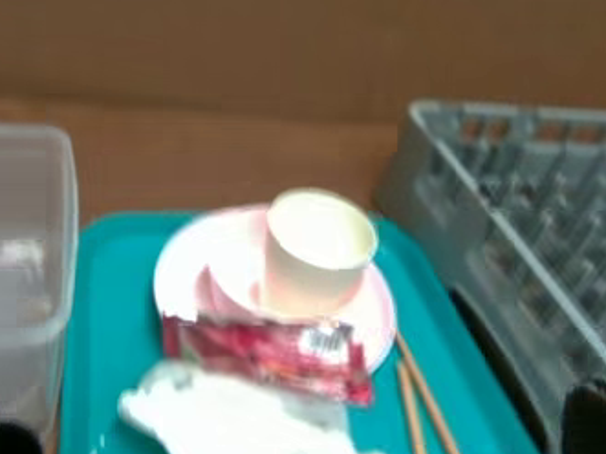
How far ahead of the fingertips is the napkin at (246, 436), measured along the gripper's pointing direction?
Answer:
7 inches
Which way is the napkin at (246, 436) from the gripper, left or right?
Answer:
Left
